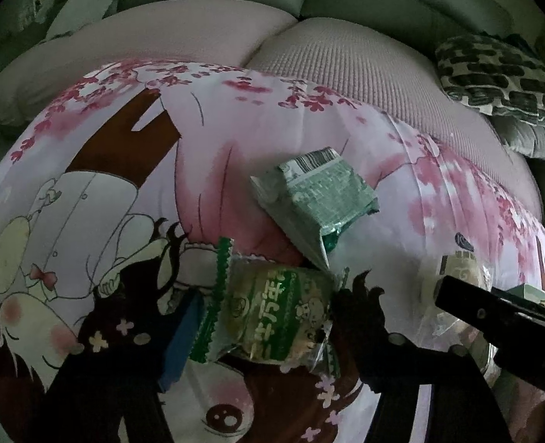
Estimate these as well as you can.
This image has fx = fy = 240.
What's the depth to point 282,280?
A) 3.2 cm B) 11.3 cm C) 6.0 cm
B)
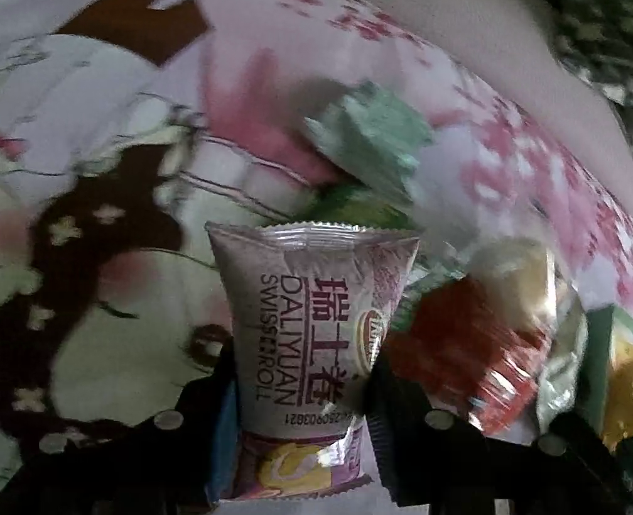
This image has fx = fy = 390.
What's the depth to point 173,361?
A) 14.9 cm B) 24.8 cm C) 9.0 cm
A)
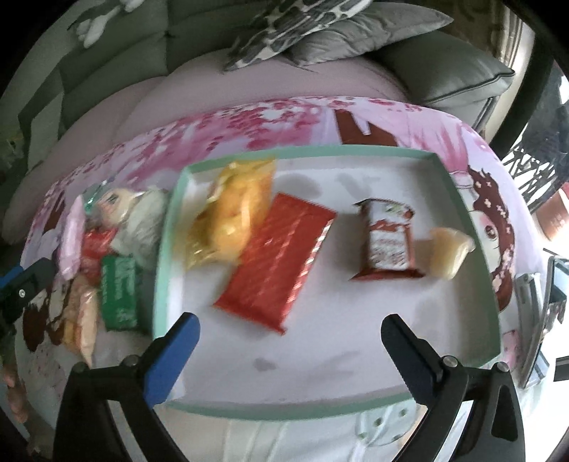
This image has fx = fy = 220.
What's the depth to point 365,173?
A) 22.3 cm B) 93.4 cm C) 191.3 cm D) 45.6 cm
A)
